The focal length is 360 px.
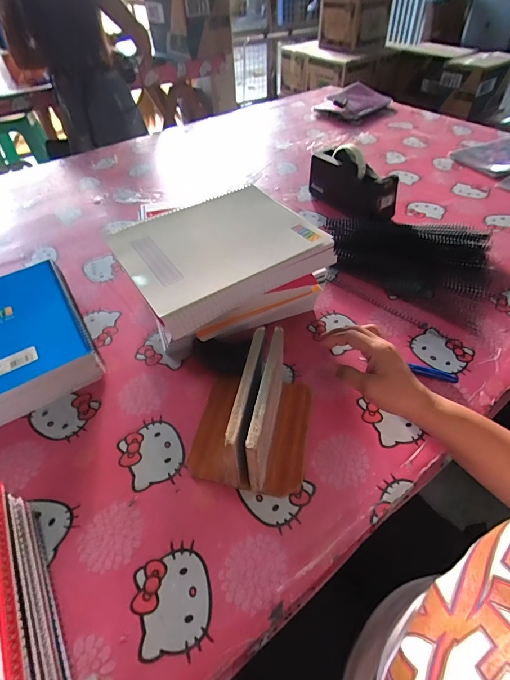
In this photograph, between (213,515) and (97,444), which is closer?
(213,515)

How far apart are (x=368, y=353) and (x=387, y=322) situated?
0.666 feet

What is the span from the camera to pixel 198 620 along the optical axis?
1.091ft

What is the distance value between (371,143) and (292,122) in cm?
27.1

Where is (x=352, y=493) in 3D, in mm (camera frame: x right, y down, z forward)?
(109, 173, 403)

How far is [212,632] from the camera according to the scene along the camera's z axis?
32.6 centimetres

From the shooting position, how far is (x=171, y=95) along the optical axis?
200.6 centimetres

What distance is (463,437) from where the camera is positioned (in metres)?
0.363

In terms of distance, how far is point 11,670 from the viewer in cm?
25.1

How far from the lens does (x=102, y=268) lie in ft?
2.223

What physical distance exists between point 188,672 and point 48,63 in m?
1.879

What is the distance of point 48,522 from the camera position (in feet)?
1.281

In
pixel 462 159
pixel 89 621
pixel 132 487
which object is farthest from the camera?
pixel 462 159

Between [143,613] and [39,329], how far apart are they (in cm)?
37.4

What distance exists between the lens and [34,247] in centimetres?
74.6

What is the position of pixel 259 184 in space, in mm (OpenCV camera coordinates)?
(11, -396, 913)

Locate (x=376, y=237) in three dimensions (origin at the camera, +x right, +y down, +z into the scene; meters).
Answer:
(0.231, -0.194, 0.682)

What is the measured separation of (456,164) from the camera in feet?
3.196

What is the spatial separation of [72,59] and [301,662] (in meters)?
1.933

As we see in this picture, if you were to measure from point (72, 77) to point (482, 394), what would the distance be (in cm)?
176.2

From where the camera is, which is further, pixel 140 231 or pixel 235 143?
pixel 235 143

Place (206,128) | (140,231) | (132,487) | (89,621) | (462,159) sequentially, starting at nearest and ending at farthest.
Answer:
1. (89,621)
2. (132,487)
3. (140,231)
4. (462,159)
5. (206,128)

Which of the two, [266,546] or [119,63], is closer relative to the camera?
[266,546]
